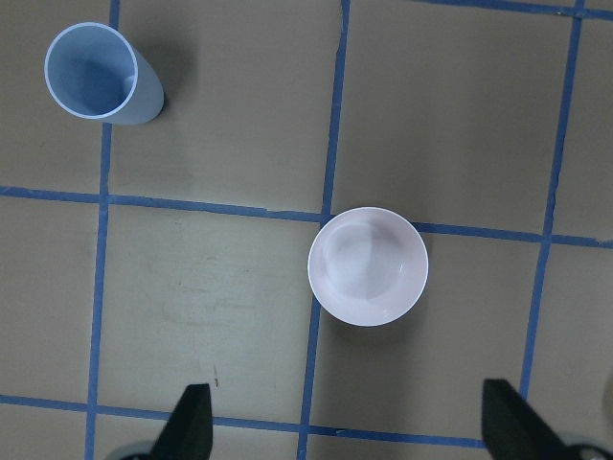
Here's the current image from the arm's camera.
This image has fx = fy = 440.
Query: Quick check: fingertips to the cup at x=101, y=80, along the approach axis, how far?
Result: 12.2 inches or so.
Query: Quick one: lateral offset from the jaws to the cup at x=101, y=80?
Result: Looks like 8.8 inches left.
